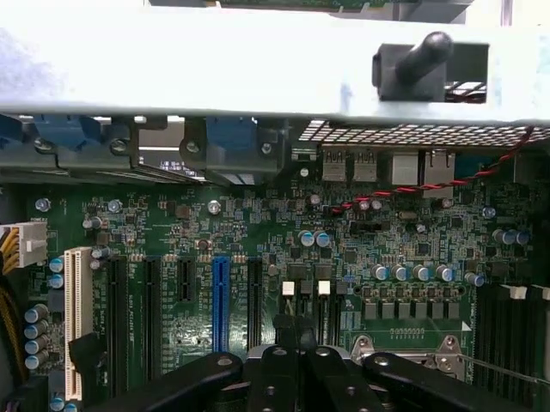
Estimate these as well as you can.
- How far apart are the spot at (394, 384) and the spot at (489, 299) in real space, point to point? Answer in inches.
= 6.1
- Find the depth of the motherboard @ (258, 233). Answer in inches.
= 8.1
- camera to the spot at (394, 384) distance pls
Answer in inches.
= 3.6
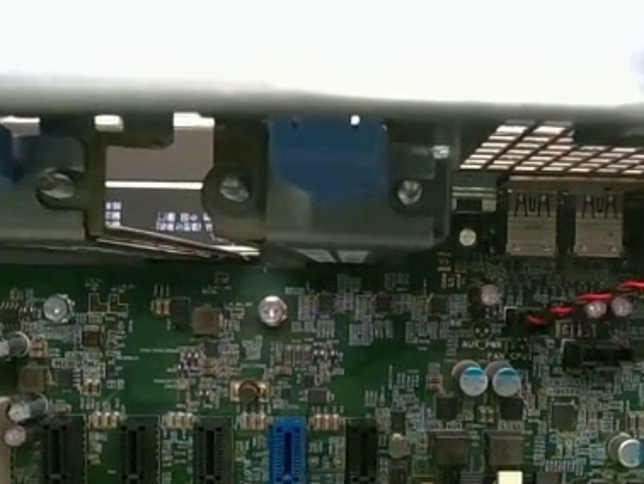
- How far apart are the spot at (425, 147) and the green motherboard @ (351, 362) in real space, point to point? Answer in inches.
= 4.6
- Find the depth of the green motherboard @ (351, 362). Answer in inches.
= 7.4
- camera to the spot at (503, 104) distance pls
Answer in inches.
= 1.5
